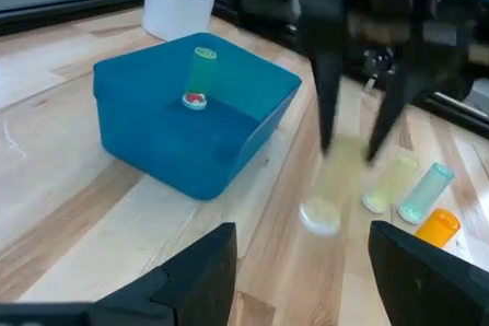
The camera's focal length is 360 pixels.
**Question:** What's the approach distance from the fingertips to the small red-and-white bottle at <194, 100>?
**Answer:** Approximately 11.6 inches.

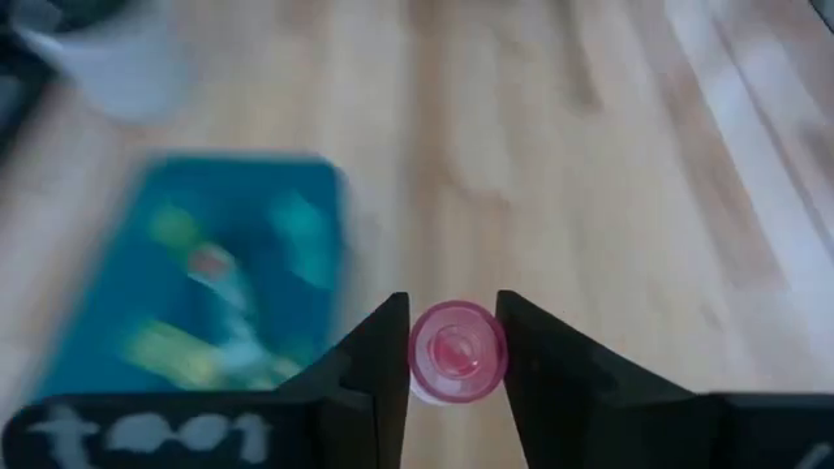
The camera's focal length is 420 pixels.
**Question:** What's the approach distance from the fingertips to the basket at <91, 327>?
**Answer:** Approximately 3.5 inches.

